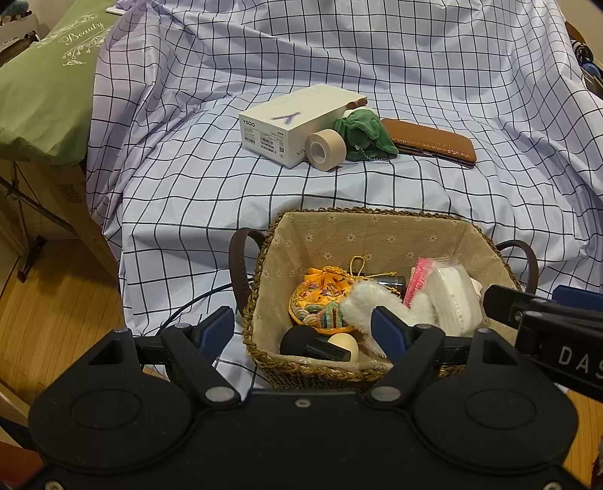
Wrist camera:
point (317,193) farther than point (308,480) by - 26.0 cm
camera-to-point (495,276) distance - 23.2 cm
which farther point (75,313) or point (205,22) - point (75,313)
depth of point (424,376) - 6.8 cm
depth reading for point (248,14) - 42.8 cm
